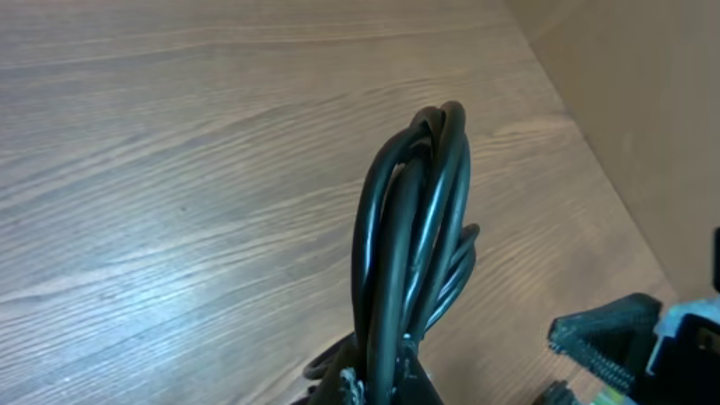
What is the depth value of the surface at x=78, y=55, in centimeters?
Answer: It's about 49.0 centimeters away.
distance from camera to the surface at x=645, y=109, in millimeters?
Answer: 786 millimeters, roughly.
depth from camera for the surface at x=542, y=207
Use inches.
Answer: 29.2 inches, roughly.
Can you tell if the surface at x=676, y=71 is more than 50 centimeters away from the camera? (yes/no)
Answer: Yes
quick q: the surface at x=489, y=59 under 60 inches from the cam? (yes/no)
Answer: Yes
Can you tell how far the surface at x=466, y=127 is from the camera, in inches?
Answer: 28.8 inches or so.
